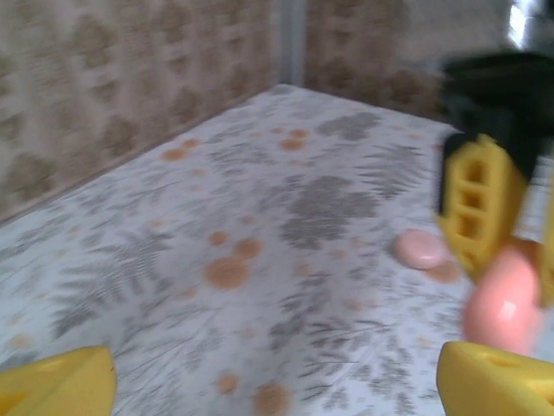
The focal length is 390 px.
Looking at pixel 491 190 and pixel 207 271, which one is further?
pixel 207 271

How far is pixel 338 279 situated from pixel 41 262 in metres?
0.318

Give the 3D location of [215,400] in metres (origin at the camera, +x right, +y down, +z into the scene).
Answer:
(-0.047, 0.147, 0.294)

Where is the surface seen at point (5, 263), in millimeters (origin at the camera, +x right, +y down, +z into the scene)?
(-295, 61, 413)

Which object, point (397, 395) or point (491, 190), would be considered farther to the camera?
point (397, 395)

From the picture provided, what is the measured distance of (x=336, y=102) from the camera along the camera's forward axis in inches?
29.46

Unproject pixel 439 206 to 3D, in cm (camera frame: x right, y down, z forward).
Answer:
(7.5, -0.1, 18.2)

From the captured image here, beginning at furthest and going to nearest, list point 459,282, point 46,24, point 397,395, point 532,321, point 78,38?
1. point 78,38
2. point 46,24
3. point 459,282
4. point 397,395
5. point 532,321

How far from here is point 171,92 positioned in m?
0.654

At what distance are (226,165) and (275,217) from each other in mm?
143

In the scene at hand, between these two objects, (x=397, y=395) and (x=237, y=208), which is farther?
(x=237, y=208)

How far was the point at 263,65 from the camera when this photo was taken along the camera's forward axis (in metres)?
0.828

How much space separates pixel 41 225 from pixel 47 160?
105mm

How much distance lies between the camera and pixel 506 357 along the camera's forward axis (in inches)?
3.08

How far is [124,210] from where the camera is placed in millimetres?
486

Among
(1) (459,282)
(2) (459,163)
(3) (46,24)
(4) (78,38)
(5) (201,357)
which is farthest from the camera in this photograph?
(4) (78,38)

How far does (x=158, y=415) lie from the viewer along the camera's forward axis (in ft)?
0.931

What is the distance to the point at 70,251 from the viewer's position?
16.80 inches

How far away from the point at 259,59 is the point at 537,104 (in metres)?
0.718

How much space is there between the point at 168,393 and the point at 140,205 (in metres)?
0.262

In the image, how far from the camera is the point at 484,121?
0.168m

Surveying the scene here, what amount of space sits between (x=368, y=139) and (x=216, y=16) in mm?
338

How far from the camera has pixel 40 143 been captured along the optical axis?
1.656ft
